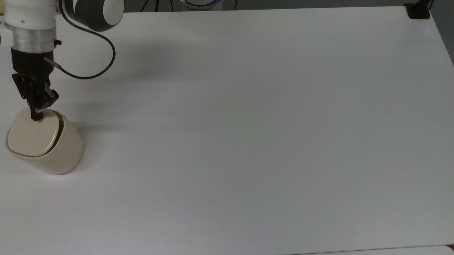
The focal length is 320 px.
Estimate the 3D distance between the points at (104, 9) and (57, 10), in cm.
11.2
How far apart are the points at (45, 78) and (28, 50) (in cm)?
7.3
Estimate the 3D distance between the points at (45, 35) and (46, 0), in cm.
6.5
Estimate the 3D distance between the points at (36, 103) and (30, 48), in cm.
14.3
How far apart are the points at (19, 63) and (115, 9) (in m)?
0.22
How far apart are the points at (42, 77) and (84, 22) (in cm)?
14.6
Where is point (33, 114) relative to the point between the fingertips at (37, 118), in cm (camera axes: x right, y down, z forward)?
0.4, -0.7, -1.9
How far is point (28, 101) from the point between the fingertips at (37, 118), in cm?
5.0
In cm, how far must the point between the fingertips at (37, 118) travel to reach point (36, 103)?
5.5
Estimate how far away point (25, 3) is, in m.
0.55
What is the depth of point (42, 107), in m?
0.68
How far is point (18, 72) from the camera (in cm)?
63.2
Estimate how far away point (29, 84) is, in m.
0.66
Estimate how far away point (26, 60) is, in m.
0.62
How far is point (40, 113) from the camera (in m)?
0.72
